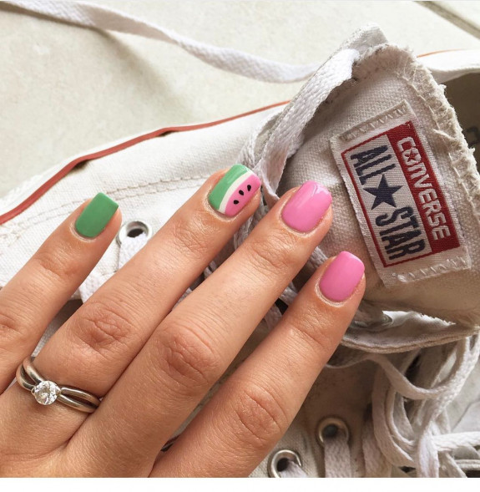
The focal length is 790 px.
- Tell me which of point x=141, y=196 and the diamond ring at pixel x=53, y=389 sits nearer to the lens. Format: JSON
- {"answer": "diamond ring at pixel x=53, y=389"}
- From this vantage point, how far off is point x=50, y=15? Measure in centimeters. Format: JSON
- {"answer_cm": 27.2}
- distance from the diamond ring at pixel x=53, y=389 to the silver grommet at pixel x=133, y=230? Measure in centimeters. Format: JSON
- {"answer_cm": 5.8}
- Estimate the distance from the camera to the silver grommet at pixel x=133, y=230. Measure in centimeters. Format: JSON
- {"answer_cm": 22.1}
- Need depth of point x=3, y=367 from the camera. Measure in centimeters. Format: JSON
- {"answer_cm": 18.5}
